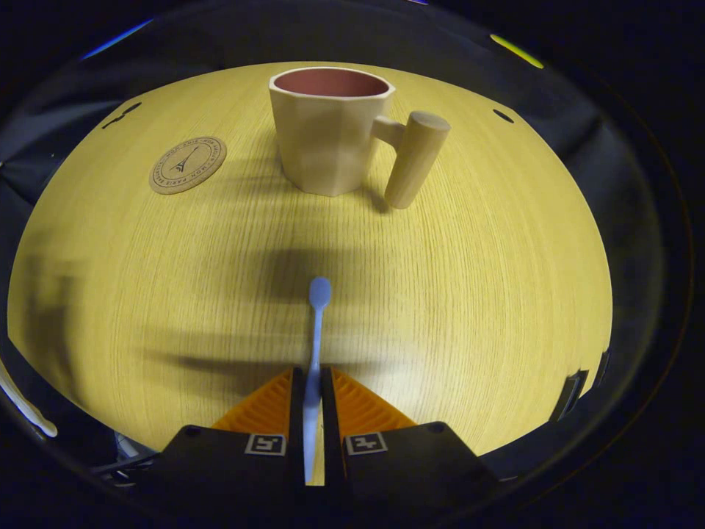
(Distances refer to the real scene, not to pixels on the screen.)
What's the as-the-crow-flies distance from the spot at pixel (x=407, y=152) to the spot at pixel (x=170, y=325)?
206 mm
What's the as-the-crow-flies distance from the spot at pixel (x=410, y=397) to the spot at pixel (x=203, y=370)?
150 mm
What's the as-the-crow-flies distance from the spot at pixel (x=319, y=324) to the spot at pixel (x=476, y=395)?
151 mm
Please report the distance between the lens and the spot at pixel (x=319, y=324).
147 mm
